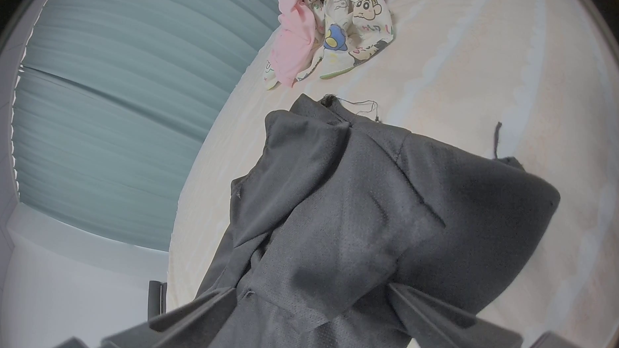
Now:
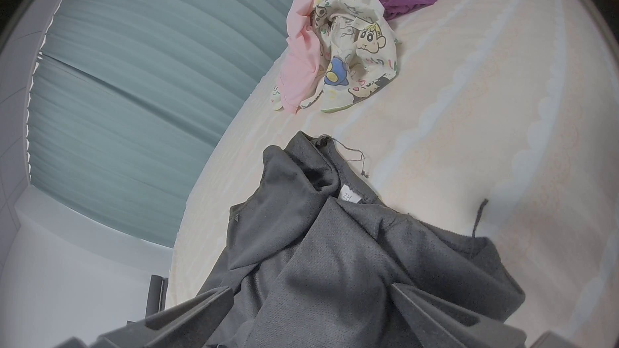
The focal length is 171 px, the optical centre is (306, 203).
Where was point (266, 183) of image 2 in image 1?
[270, 149]
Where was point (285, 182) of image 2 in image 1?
[293, 139]
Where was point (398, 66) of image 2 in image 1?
[394, 32]
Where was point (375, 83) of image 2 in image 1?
[374, 45]
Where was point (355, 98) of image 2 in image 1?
[356, 61]
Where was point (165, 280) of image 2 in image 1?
[164, 284]
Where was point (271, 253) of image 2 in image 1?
[284, 213]
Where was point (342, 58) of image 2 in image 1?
[339, 25]
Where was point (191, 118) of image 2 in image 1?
[177, 115]
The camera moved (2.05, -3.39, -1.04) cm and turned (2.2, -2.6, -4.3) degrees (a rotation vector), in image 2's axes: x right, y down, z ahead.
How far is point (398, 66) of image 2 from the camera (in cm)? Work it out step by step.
Match in image 1: (394, 32)
Lens distortion: too large to triangulate
Estimated depth: about 14.6 cm
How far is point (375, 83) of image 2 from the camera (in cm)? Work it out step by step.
Match in image 1: (374, 45)
Lens distortion: too large to triangulate
Estimated depth: about 15.0 cm
